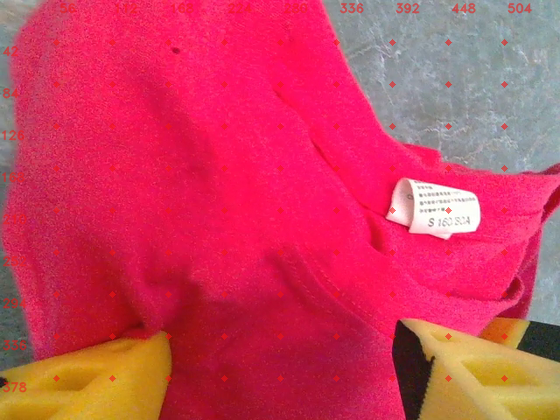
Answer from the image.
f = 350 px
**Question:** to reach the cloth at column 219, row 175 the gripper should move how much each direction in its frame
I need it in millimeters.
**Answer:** left 18, up 38 and forward 25

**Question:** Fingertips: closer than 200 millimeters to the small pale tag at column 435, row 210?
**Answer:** yep

